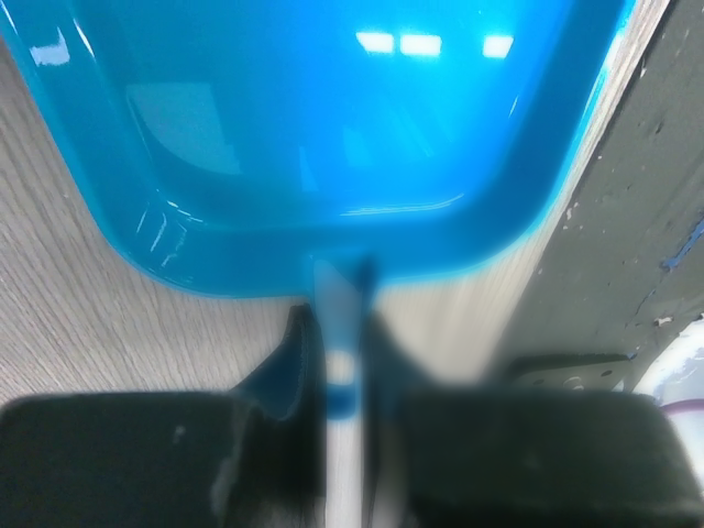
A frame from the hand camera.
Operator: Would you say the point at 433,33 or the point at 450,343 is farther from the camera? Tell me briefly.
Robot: The point at 450,343.
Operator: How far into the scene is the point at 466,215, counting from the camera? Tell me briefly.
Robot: Roughly 12.9 centimeters from the viewpoint.
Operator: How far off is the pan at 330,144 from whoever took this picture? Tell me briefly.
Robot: About 11.6 centimeters from the camera.
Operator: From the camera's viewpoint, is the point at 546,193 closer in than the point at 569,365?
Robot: yes
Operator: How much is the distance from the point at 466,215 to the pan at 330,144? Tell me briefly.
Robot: Looks like 4.6 centimeters.
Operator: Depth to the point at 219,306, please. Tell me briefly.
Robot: 15.5 centimeters.
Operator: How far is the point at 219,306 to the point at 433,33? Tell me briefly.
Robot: Estimated: 11.0 centimeters.
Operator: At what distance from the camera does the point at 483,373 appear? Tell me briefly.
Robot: Somewhere near 22.3 centimeters.
